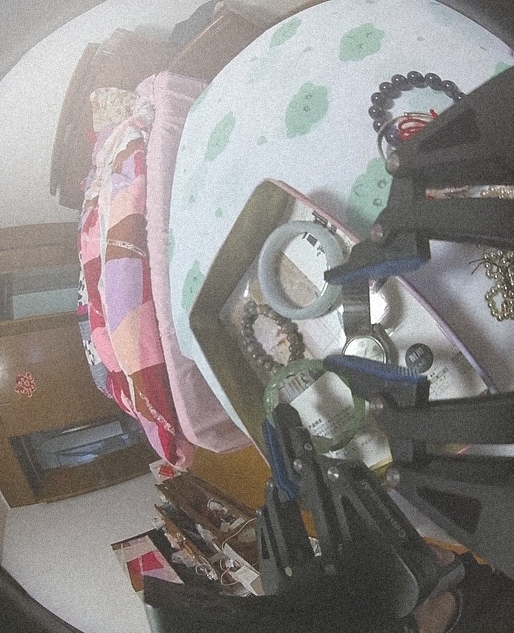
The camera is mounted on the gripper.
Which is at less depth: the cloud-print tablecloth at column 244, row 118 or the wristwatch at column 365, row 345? The wristwatch
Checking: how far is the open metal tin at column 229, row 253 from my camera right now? 7.2 inches
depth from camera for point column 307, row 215 6.5 inches
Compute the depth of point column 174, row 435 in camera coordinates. 28.4 inches
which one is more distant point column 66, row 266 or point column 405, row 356 Point column 66, row 266
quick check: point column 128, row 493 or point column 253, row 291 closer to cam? Point column 253, row 291
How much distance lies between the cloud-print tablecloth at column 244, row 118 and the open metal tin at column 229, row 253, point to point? 6.5 inches
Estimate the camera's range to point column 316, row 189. 6.4 inches
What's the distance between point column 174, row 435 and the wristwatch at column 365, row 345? 30.8 inches
